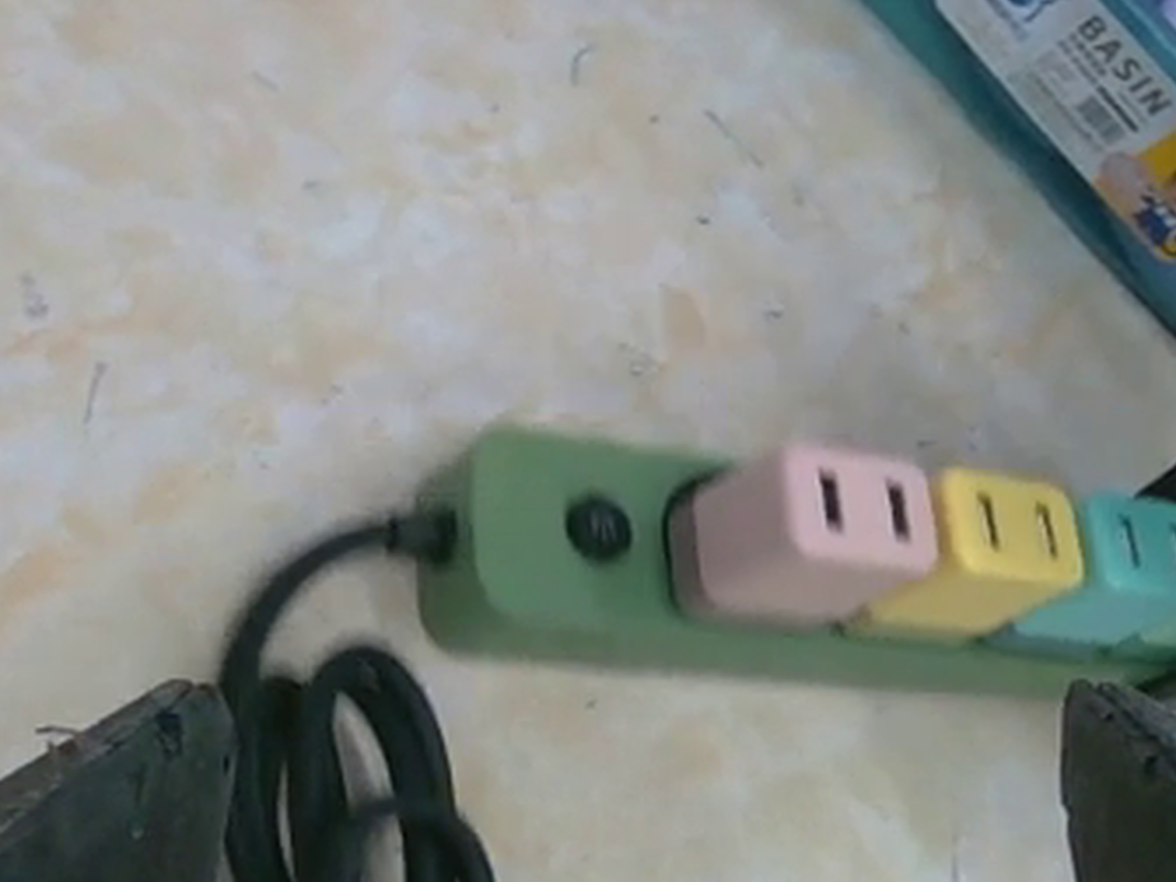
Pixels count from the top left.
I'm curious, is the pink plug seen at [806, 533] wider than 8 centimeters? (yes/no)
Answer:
No
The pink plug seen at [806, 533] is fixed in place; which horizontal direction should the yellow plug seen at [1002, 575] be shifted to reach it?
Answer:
Left
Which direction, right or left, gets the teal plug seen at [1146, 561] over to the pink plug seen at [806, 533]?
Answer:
Left
